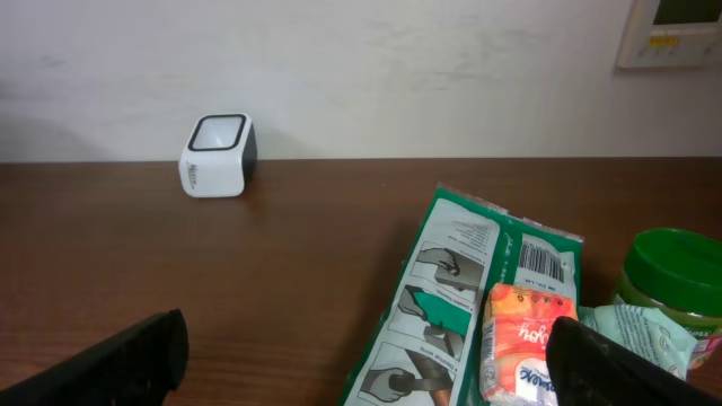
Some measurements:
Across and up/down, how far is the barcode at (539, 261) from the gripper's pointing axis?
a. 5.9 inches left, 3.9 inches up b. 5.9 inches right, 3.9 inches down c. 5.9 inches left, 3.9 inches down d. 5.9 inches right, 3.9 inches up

b. 5.9 inches right, 3.9 inches down

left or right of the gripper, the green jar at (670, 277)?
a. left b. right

b. right

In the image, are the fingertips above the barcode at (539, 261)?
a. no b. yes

a. no

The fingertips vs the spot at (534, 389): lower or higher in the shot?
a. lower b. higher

b. higher

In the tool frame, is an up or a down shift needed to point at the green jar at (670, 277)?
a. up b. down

b. down

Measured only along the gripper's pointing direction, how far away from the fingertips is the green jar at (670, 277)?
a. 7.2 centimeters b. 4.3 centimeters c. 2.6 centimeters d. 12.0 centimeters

d. 12.0 centimeters

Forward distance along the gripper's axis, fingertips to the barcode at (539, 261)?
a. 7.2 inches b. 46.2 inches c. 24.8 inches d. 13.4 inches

a. 7.2 inches

